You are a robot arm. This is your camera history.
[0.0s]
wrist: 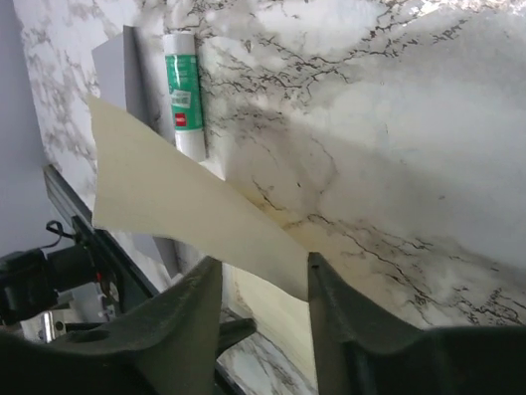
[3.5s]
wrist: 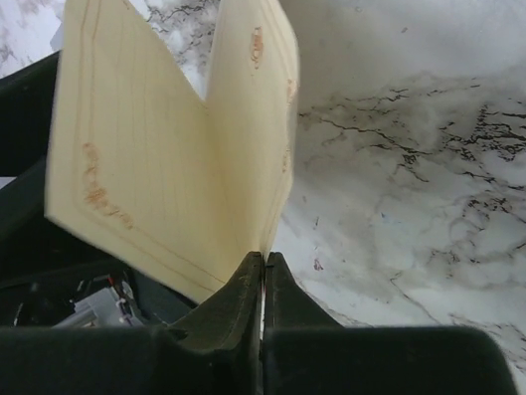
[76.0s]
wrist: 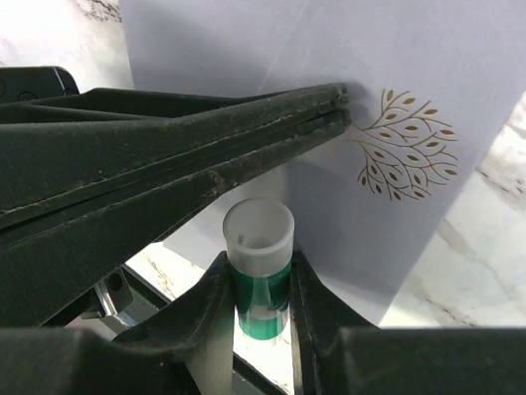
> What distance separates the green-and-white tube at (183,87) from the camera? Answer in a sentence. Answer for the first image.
That's 26.0 cm.
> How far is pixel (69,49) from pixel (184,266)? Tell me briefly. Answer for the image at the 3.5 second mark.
approx 8.3 cm
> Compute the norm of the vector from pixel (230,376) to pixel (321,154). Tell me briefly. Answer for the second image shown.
roughly 15.1 cm
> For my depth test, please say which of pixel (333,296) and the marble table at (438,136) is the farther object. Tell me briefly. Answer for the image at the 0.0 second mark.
The marble table at (438,136), by depth.
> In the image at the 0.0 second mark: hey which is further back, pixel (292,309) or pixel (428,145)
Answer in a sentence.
Pixel (292,309) is the farther one.
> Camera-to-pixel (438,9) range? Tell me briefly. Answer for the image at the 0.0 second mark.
Somewhere near 13.4 cm.
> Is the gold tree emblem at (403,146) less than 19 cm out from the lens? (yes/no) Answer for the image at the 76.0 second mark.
yes
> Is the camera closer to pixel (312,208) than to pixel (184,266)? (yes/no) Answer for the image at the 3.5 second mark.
no
